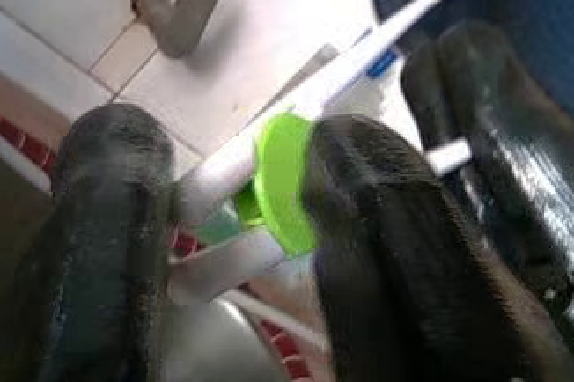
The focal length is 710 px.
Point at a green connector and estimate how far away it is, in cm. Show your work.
Pixel: (280, 183)
Edges: (275, 115), (277, 242)
Size in the image = √((277 - 275)² + (242 - 115)²) = 127 px
True size ≈ 2.1 cm
Depth = focal length · true size / size in the image = 710 · 2.1 / 127 = 11.7 cm
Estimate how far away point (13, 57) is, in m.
0.501
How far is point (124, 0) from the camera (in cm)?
50.4
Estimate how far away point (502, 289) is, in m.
0.065
